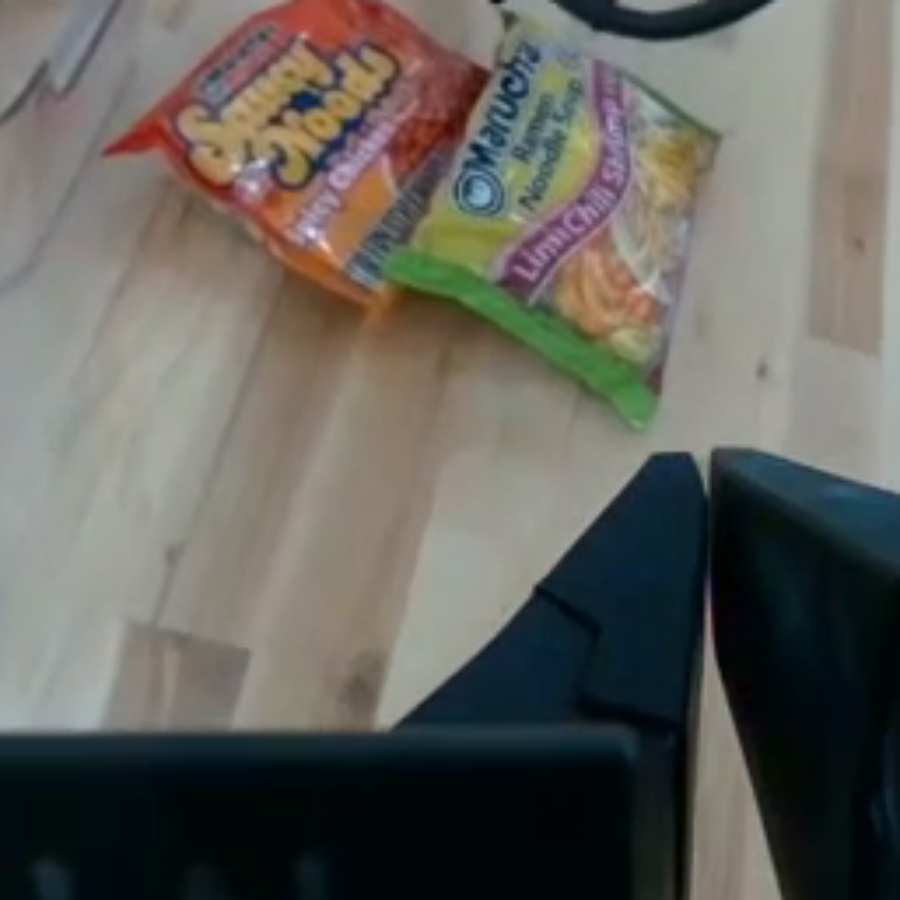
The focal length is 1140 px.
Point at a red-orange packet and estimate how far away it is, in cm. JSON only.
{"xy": [306, 131], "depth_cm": 42.0}
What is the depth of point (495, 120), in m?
0.434
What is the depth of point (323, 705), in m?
0.361
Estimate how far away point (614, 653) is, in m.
0.066
